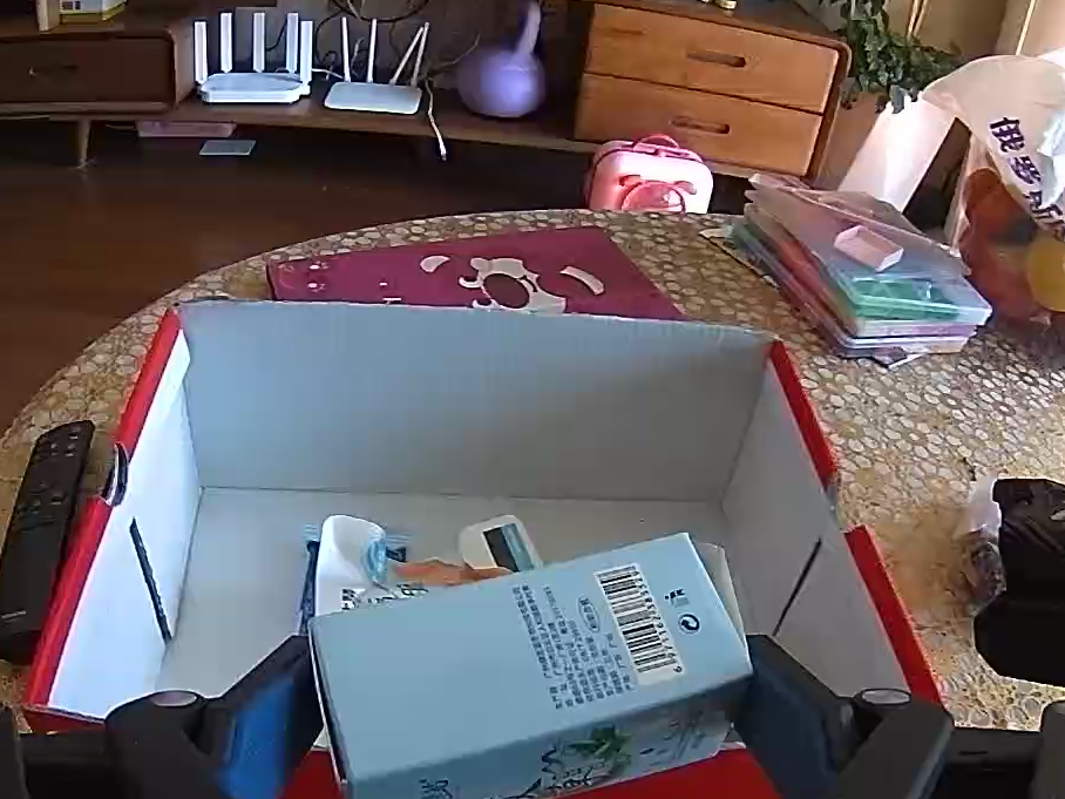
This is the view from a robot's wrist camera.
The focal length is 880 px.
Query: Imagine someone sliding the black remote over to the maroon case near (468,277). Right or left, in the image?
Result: Right
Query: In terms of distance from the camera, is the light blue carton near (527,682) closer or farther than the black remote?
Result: Closer
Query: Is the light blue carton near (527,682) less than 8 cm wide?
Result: Yes
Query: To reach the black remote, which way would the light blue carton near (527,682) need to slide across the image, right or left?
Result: Left
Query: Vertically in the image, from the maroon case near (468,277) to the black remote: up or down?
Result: Down
